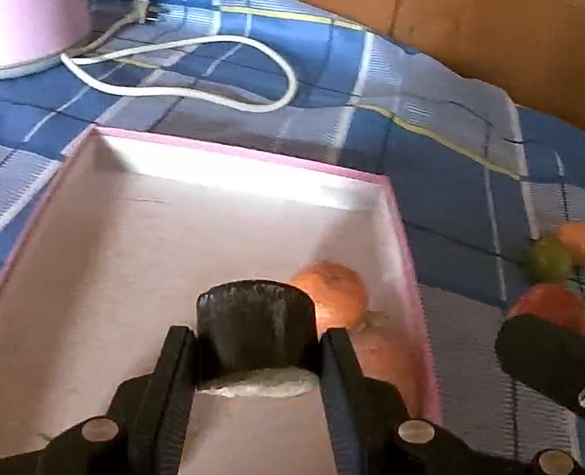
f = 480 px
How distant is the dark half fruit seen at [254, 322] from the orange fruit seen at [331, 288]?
approximately 10.1 cm
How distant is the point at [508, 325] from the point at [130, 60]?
approximately 39.2 cm
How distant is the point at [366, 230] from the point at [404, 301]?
approximately 7.0 cm
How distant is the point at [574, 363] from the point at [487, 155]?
approximately 32.0 cm
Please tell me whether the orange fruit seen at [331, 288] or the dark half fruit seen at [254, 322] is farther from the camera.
the orange fruit
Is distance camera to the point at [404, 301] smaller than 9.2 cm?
no
